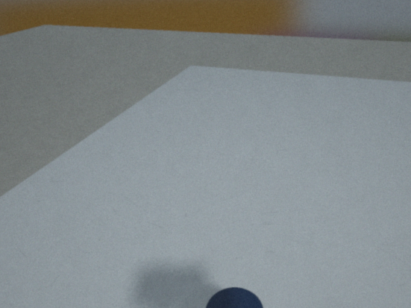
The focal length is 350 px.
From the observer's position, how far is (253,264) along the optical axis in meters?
0.37

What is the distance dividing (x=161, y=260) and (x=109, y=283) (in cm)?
5.7

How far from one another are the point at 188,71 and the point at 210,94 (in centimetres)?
19.5

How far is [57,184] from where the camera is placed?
0.53 metres

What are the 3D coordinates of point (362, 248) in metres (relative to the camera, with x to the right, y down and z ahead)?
(0.174, 0.104, 0.379)

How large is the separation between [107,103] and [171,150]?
2205 millimetres

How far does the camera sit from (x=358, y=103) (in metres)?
0.73

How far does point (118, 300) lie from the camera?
343 mm

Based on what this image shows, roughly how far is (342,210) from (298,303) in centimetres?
15.8

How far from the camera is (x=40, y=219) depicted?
459 mm

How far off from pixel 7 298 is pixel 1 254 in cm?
7.1

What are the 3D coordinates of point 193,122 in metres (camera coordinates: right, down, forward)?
(-0.022, -0.061, 0.690)

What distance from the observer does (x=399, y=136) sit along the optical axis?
0.60 meters

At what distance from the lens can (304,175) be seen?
0.51 m

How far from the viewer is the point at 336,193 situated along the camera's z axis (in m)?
0.47

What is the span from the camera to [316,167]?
52.7cm

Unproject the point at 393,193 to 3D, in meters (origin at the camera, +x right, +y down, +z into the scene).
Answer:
(0.254, 0.053, 0.460)
